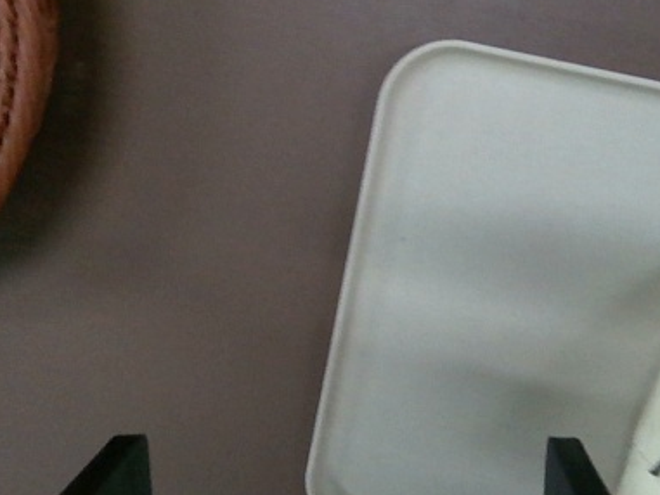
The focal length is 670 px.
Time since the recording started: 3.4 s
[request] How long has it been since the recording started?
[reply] It has been 3.4 seconds since the recording started.
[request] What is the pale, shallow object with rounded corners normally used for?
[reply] Holding or carrying things
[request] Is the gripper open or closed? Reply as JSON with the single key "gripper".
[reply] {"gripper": "open"}
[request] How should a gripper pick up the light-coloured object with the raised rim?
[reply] Grip it by its raised rim and keep it level as you lift.
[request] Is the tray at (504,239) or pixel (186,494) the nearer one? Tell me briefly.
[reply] The tray at (504,239) is closer.
